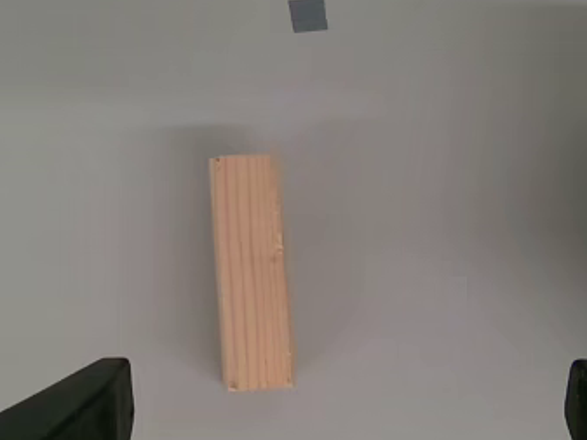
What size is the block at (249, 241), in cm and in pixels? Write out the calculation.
True size: about 12.2 cm
Opposite edges: (244, 155), (260, 387)
Apparent size = sqrt((260 - 244)^2 + (387 - 155)^2) = 233 px
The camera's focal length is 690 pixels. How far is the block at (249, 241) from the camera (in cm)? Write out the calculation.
Depth = focal length * true size / apparent size = 690 * 12.2 / 233 = 36.1 cm
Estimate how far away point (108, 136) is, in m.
0.421
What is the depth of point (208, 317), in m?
0.412
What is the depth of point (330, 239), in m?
0.423
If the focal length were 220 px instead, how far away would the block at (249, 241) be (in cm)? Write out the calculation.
Depth = focal length * true size / apparent size = 220 * 12.2 / 233 = 11.5 cm
